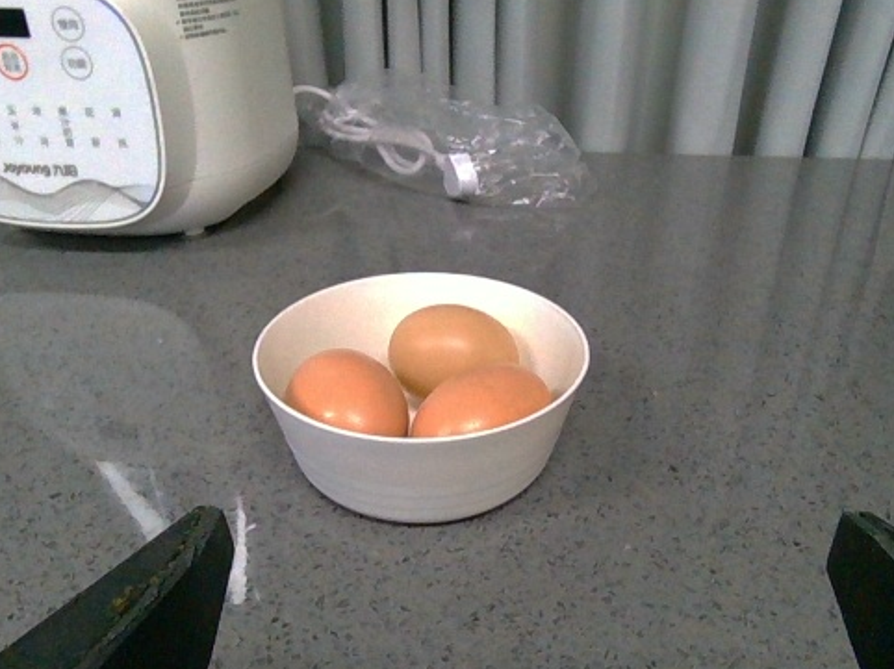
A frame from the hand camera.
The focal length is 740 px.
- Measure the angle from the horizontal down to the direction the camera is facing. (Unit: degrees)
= 29
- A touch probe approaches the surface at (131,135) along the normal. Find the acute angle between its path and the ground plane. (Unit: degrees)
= 0
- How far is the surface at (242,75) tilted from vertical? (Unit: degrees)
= 1
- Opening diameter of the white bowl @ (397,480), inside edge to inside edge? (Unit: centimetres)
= 11
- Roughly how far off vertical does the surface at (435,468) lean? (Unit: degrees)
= 15
